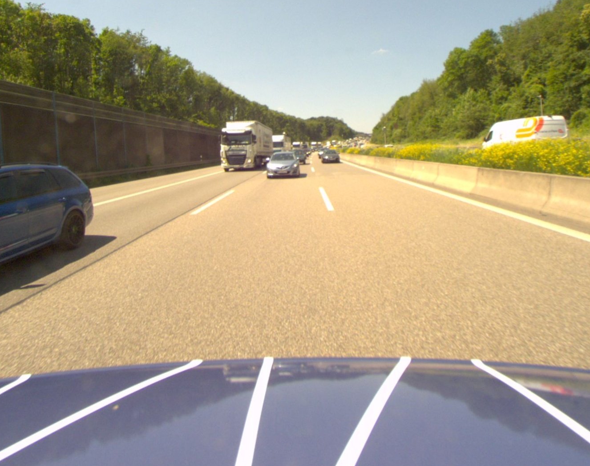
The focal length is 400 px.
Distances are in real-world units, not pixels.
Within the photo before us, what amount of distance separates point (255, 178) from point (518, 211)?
53.4ft

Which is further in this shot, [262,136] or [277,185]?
[262,136]

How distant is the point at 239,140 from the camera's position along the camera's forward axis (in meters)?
32.1

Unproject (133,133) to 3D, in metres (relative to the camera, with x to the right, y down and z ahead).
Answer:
(-12.07, -7.34, 28.44)

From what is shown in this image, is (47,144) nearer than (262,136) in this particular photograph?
Yes

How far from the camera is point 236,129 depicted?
30154mm

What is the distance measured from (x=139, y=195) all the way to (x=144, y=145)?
16.7 m

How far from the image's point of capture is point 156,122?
33.3m

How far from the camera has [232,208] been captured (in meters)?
11.8

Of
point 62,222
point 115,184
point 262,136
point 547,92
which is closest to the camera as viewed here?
point 62,222

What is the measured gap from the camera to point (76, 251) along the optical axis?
21.8 feet

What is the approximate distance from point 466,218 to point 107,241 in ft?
24.6

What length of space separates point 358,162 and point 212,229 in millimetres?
30717

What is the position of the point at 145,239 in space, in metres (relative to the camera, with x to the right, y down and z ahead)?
(-2.97, 0.10, 7.94)

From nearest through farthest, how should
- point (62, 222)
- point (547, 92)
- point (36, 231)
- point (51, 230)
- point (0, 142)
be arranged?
point (36, 231), point (51, 230), point (62, 222), point (0, 142), point (547, 92)

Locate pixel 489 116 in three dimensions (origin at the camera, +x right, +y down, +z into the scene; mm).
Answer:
(34875, -21291, 72920)

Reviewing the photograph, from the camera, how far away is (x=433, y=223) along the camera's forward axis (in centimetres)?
876

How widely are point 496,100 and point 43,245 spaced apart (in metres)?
82.2

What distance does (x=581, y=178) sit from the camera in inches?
342

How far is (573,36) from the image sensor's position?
50905mm

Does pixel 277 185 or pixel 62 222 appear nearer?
pixel 62 222

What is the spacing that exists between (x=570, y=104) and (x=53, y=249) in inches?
2578

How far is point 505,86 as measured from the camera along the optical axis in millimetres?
73942
